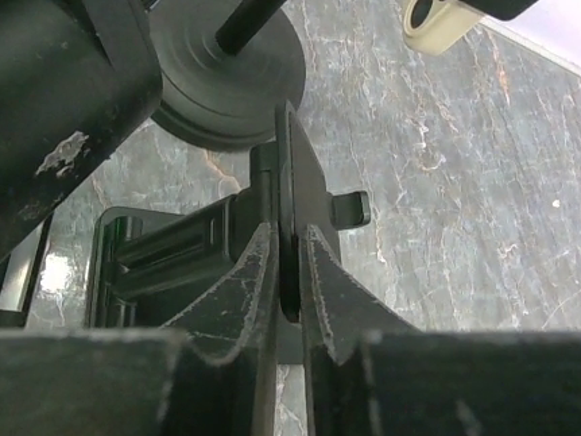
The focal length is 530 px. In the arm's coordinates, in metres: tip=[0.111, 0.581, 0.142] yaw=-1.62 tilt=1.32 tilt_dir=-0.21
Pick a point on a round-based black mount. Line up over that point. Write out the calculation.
Round-based black mount: pixel (220, 97)
Going straight down, the gripper lands at: (290, 239)
Gap right in the image ≈ 0.021 m, after correcting for the viewing angle (in raw pixels, the point is left of the landing spot)
Gap up in the image ≈ 0.104 m
Image right, in the arm's axes = (cos(yaw), sin(yaw)) = (cos(-1.62), sin(-1.62)) = (-0.049, -0.999)
Image up, in the arm's axes = (-sin(yaw), cos(yaw)) = (0.999, -0.049)
Move = gap right × image right + gap up × image up = 0.021 × (-0.049, -0.999) + 0.104 × (0.999, -0.049) = (0.103, -0.026) m
Goal = tip + move = (0.111, 0.581) + (0.103, -0.026) = (0.214, 0.555) m
Distance to move = √(0.103² + (-0.026)²) = 0.106 m
Lined up to begin with (within 0.02 m)? 0.106 ≥ 0.02, so no
